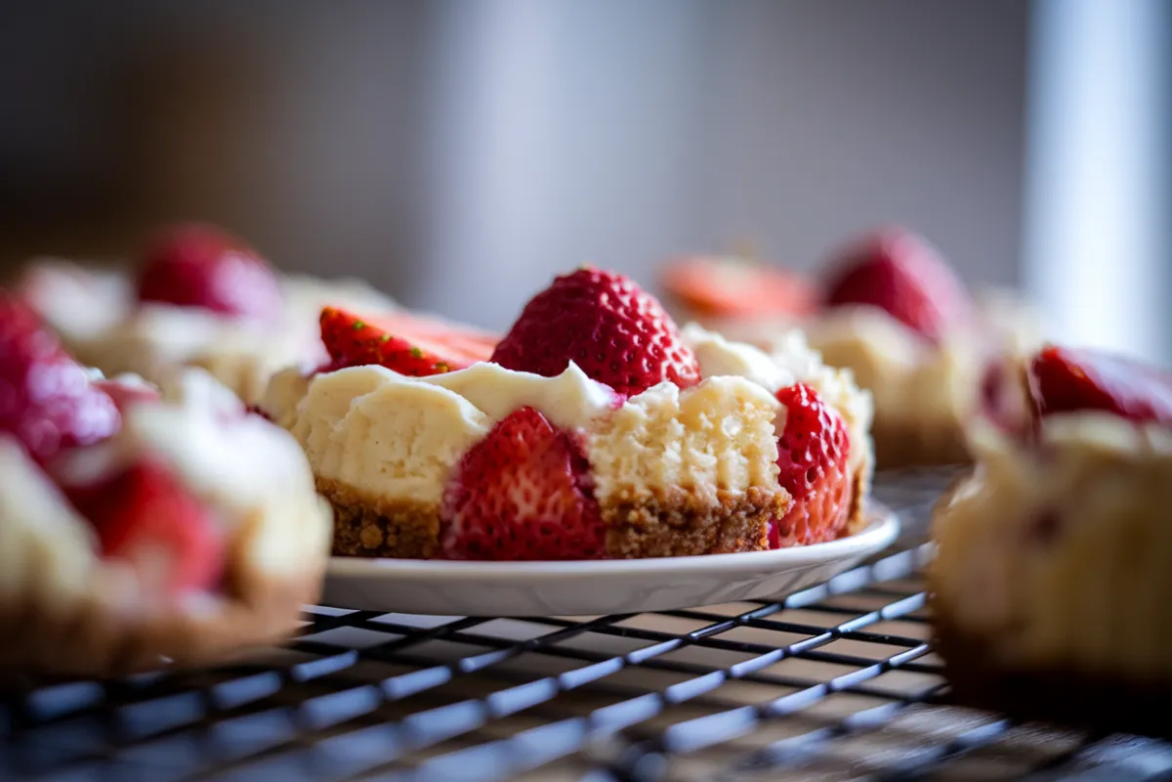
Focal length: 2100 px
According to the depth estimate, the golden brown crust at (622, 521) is 28.9 cm from the camera.
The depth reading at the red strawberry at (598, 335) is 30.1 cm.
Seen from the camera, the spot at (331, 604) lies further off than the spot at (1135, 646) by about 3.8 cm.
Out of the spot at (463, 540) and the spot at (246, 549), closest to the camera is the spot at (246, 549).
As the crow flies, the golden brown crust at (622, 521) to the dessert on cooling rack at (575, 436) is 1.3 cm.
